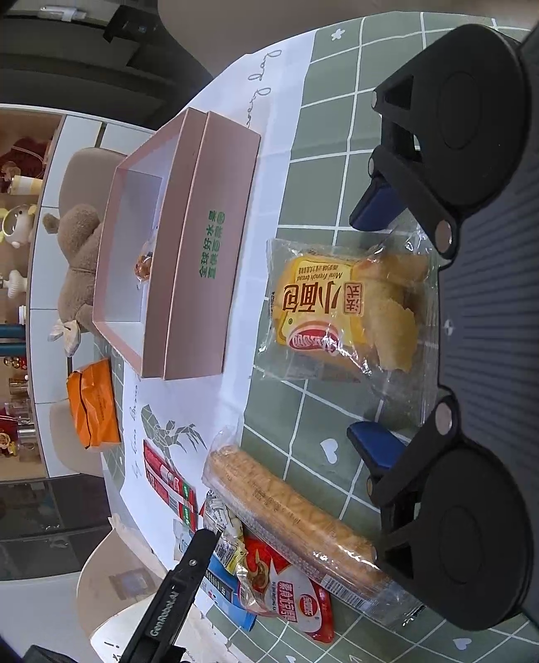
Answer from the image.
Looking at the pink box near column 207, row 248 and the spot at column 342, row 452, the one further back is the pink box near column 207, row 248.
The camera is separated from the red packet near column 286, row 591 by 17.2 centimetres.
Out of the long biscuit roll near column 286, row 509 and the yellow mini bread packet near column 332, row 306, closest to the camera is the yellow mini bread packet.
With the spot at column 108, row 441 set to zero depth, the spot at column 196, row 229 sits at -26.4 centimetres.
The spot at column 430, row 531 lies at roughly 5.3 centimetres from the camera.
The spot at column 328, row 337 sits 11.6 centimetres from the camera.
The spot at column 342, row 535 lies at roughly 14.1 centimetres from the camera.
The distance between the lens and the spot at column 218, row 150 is 19.3 centimetres.
